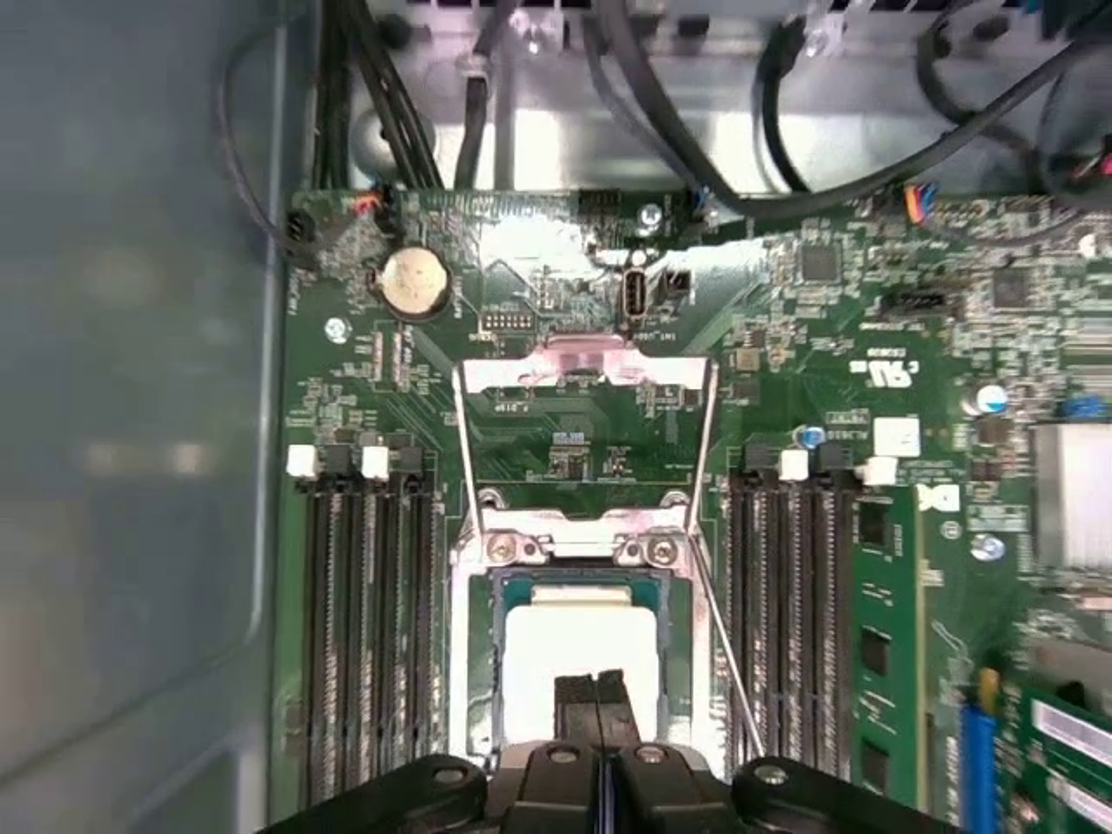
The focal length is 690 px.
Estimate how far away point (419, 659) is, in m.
0.20
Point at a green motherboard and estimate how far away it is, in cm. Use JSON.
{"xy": [812, 403], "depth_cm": 20.7}
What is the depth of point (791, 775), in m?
0.10
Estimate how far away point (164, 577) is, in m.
0.15
